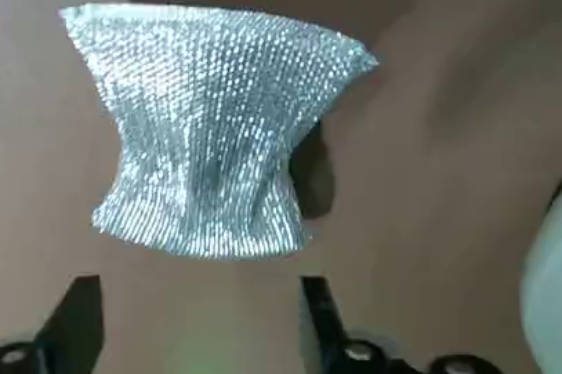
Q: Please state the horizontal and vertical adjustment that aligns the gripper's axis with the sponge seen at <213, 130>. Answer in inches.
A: right by 0.1 and up by 1.9
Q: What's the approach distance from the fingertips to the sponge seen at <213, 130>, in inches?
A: 0.4
